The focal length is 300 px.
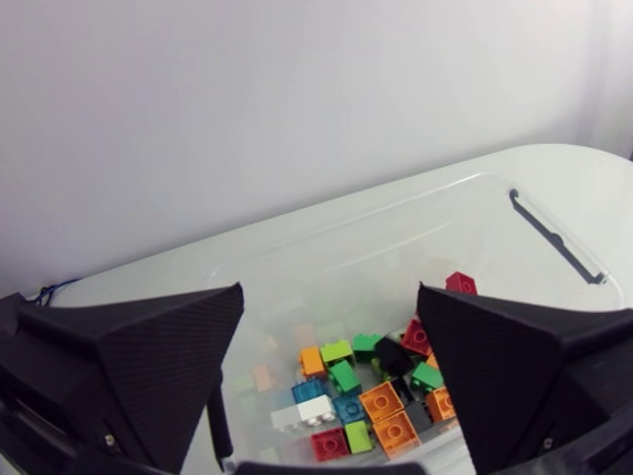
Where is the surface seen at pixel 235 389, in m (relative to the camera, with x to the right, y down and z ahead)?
(-0.052, 0.098, 0.169)

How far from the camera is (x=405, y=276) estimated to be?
285mm

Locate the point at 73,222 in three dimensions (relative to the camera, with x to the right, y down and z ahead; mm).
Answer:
(-464, -18, 430)

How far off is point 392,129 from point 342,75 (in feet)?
0.46

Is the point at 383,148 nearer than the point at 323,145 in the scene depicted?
No

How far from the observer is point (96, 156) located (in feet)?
1.22

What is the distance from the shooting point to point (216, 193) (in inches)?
19.07

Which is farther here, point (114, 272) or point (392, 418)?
point (114, 272)

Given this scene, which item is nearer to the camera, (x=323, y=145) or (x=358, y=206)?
(x=323, y=145)

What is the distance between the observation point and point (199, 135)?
1.340ft

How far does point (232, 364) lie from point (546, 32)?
0.79 m

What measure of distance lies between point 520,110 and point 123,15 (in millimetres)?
774

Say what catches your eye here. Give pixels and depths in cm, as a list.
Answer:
- bricks (384, 401): 25.2 cm

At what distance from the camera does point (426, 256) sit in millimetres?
277

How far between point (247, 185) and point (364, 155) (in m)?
0.21

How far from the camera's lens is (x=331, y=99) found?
0.43 meters

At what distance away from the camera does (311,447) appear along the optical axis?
24.0 centimetres

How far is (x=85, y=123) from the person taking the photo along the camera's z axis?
0.33m
